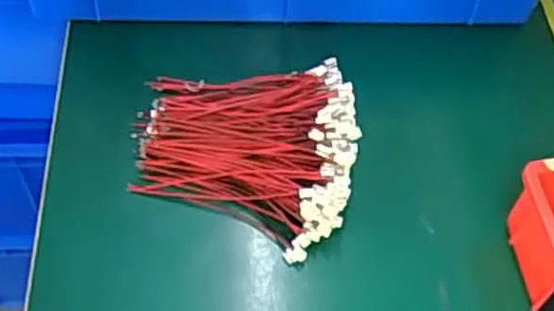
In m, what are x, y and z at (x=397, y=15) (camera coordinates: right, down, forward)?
(0.099, -0.115, 0.597)

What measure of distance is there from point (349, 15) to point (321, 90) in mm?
117

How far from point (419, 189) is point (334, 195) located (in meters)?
0.098

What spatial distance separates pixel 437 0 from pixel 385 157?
143mm

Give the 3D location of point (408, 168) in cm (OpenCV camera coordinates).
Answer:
(9.7, 0.9, 54.0)

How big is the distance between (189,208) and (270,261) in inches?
2.60

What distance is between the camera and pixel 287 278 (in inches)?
18.18

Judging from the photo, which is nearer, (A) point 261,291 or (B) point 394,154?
(A) point 261,291

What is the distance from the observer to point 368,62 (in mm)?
578

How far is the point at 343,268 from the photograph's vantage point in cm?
47.0

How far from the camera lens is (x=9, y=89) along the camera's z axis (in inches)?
33.69

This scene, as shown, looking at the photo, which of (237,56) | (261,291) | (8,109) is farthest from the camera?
(8,109)

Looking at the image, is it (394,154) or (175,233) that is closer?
(175,233)

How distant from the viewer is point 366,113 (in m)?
0.536

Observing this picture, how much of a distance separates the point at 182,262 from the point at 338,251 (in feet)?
0.331

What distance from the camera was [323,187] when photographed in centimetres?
46.2

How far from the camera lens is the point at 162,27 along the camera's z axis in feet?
1.889

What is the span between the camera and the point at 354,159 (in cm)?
47.8

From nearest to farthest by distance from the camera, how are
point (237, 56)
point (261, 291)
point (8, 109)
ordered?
point (261, 291), point (237, 56), point (8, 109)

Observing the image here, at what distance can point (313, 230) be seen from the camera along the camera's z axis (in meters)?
0.468

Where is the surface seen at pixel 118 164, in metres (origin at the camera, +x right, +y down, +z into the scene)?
(-0.110, 0.006, 0.498)

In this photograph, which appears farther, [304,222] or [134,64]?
[134,64]

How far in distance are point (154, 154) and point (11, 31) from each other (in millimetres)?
598
